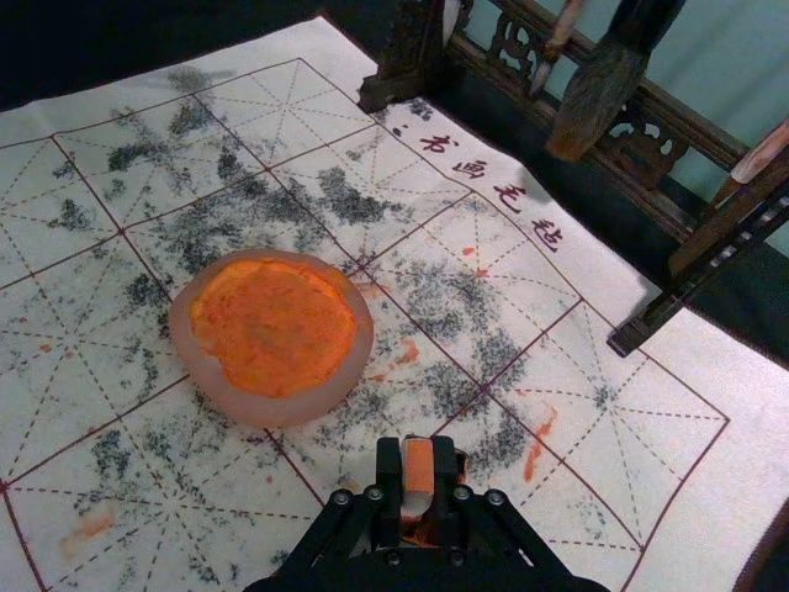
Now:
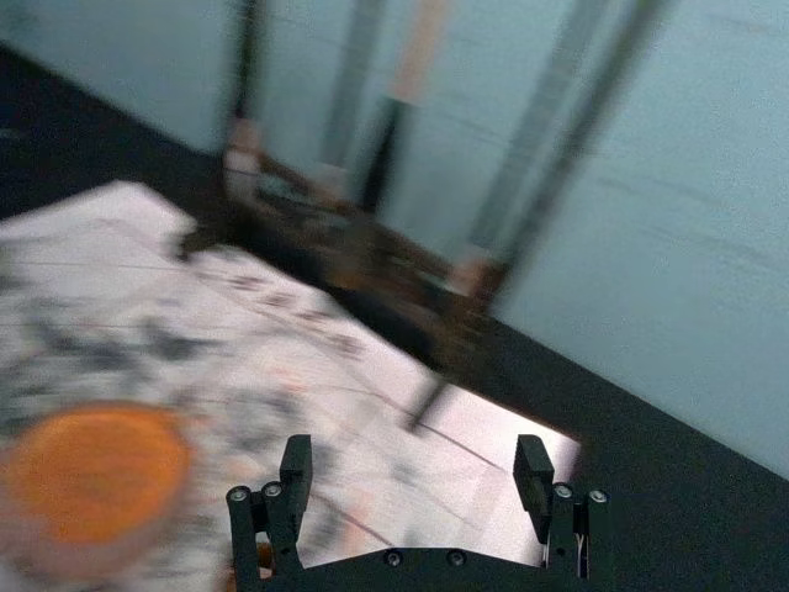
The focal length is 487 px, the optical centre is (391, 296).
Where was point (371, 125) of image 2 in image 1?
out of view
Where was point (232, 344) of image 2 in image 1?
[418, 212]
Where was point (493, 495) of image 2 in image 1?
[716, 451]
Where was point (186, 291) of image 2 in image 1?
[373, 146]
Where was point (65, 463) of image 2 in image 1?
[244, 309]
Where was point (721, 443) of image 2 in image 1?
out of view
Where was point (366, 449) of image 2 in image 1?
[559, 359]
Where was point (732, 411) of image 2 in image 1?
out of view
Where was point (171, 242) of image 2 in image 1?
[361, 89]
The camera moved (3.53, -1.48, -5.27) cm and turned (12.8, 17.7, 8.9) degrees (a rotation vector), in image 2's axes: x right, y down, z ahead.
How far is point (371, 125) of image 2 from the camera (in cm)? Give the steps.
Match in image 1: out of view, so can't triangulate
Depth ~ 45.2 cm
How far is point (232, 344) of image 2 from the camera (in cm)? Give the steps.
Match in image 1: (418, 212)
Lens distortion: small
Without the rotation = (418, 212) rotated by (-12.8, -17.7, -8.9) degrees = (260, 330)
Parallax in x = 260 - 232 = 28 px
Pixels from centre = 260 - 391 = -131 px
Depth = (focal length * move right - pixels from centre * move ahead) / parallax = (487 * 3.53 - (-131) * (-5.27)) / 28 = (1719.11 - 690.37) / 28 = 1028.74 / 28 = 36.7 cm
